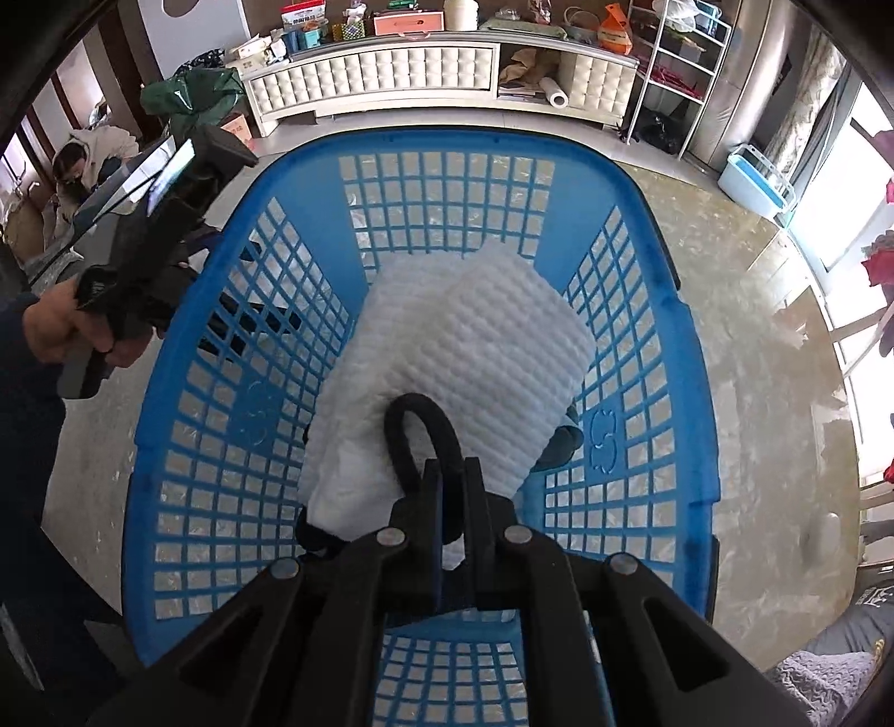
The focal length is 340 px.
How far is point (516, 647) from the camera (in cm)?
14.3
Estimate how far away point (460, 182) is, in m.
0.158
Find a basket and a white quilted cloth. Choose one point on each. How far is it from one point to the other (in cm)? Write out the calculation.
Basket: at (246, 414), depth ≈ 13.3 cm
White quilted cloth: at (481, 347), depth ≈ 12.5 cm
Offset in the image plane ≈ 10.6 cm
Depth offset = 13.3 - 12.5 = 0.8 cm
Straight-line distance = sqrt(offset in the image plane^2 + depth offset^2) = sqrt(10.6^2 + 0.8^2) = 10.6 cm
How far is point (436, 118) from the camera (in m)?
1.138
